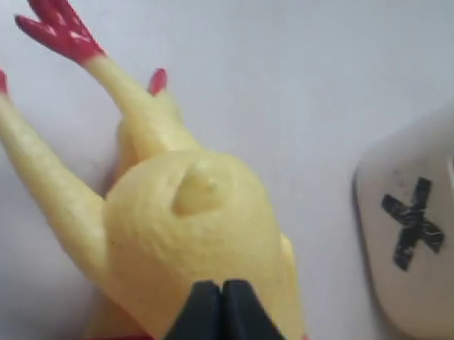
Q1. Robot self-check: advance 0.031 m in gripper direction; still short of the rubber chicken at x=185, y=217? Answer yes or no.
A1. yes

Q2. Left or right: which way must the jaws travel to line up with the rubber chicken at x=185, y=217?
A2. left

